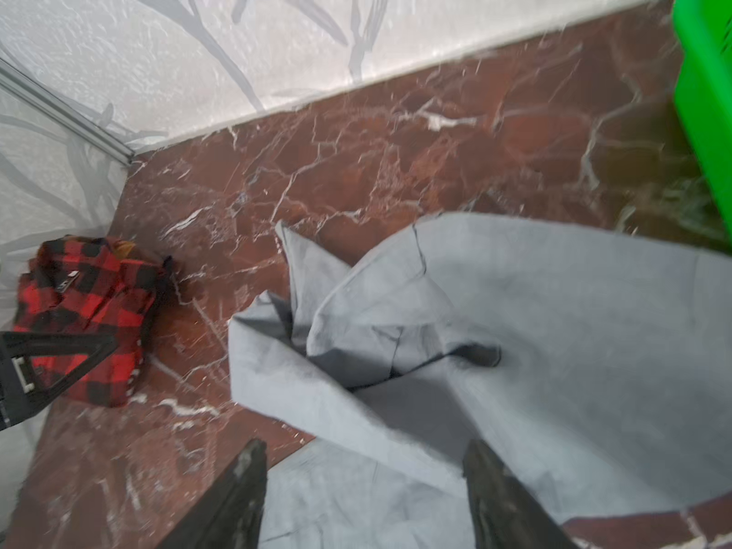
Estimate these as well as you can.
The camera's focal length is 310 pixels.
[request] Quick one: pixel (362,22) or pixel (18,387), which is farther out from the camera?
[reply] pixel (362,22)
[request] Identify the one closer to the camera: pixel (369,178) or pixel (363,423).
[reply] pixel (363,423)
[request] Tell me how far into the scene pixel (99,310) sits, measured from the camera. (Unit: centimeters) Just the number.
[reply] 45.8
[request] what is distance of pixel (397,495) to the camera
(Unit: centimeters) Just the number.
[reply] 30.1
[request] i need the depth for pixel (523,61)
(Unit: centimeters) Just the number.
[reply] 40.8
